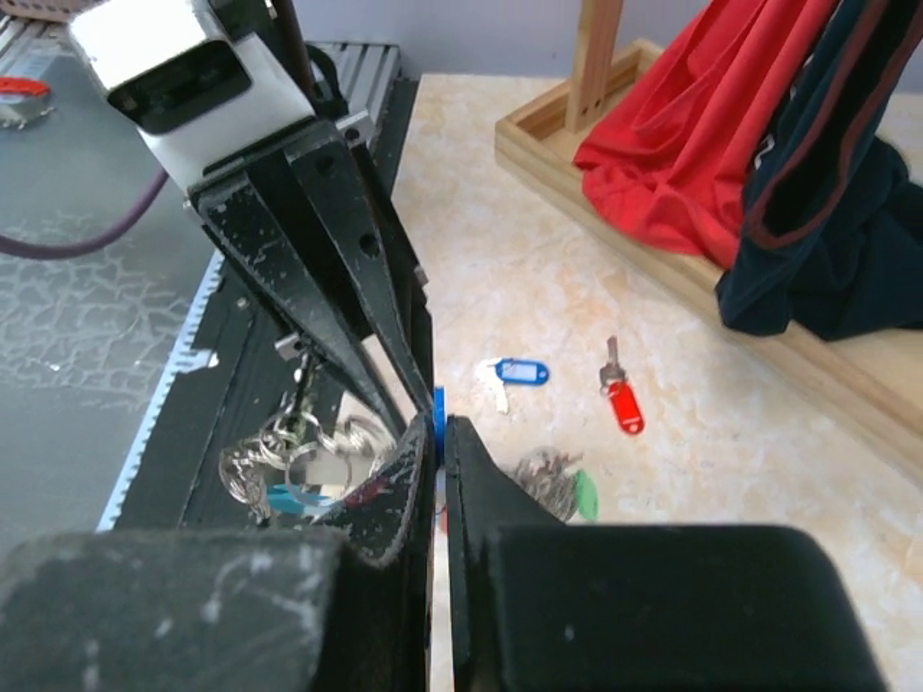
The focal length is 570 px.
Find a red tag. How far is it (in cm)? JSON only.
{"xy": [623, 400], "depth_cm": 48.7}
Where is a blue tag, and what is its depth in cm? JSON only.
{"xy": [514, 371], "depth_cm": 50.3}
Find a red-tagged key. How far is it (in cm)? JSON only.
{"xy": [39, 87], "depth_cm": 71.8}
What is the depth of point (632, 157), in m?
0.545
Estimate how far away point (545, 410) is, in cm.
48.7
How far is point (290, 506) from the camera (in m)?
0.450
